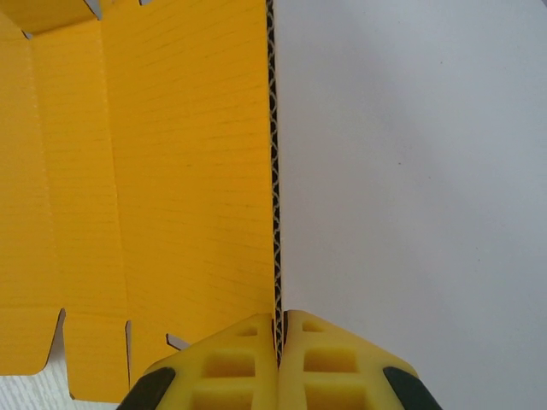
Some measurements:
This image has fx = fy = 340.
- What distance is pixel column 505, row 243 from the camera at?
- Around 26.5 centimeters
- Find the distance between pixel column 495, row 346 and pixel column 317, row 109.
- Around 22.2 centimeters
- Quick one: depth of pixel column 509, row 167?
- Around 27.8 centimeters
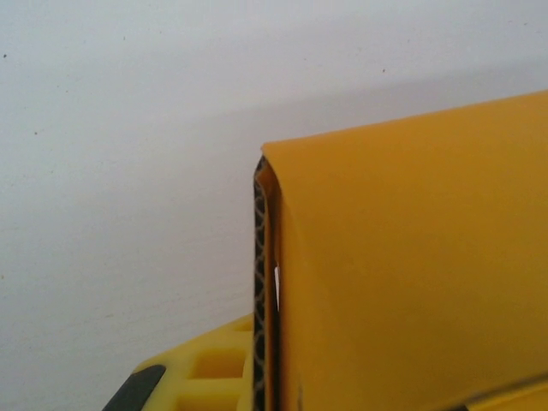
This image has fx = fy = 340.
- What distance is the box at column 410, row 257 from the camera at?
- Around 8.5 centimeters
- Find the distance between the box at column 410, row 257 and pixel column 98, row 74.
- Around 17.0 centimeters
- Quick one: depth of pixel column 310, row 24?
- Around 19.0 centimeters
